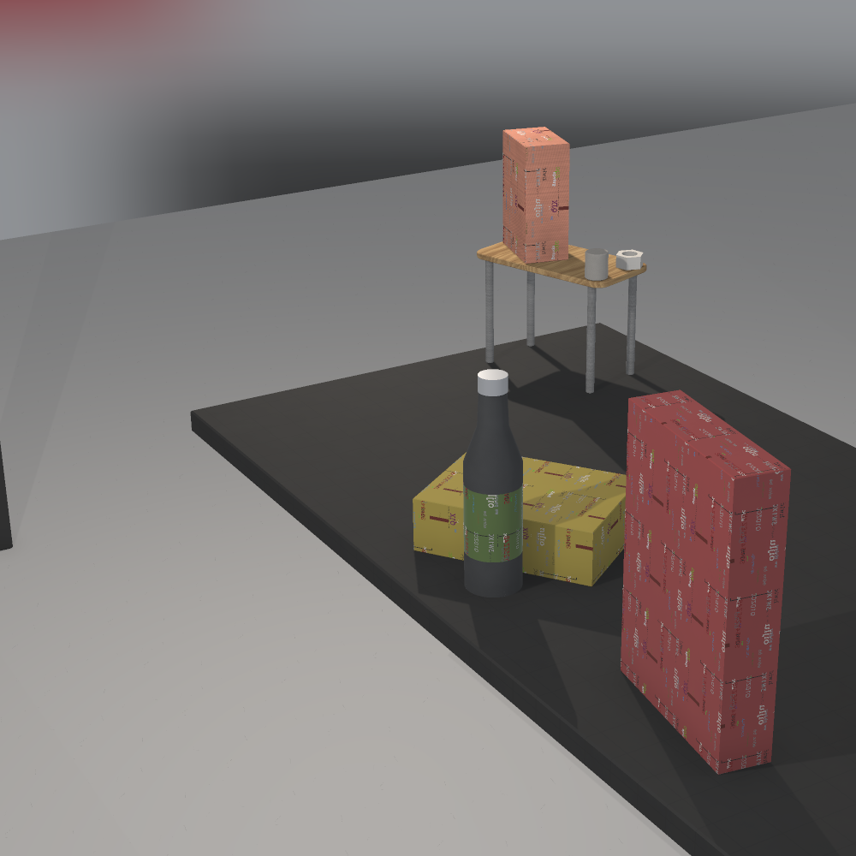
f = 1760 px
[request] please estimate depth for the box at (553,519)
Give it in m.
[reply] 1.82 m
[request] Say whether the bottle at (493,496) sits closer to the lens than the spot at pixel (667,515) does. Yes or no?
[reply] No
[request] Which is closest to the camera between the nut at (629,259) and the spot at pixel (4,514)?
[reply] The nut at (629,259)
